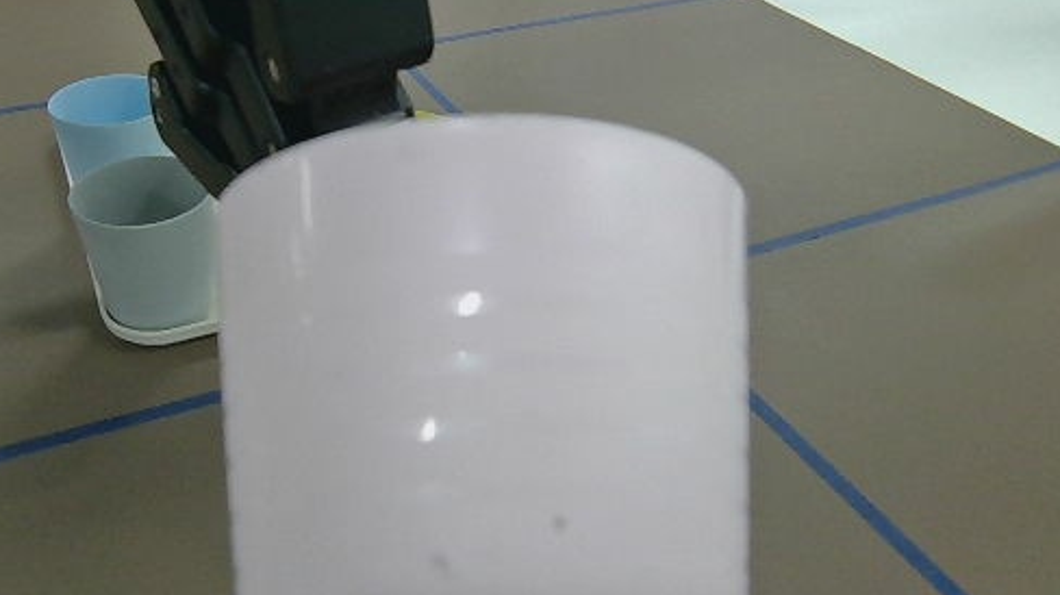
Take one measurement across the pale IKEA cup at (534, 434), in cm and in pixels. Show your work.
True span: about 7.5 cm
Edge pixels: (226, 434), (746, 434)
Span in pixels = 746 - 226 = 520 px
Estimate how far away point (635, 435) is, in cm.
12.9
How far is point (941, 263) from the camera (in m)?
0.64
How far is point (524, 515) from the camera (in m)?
0.12
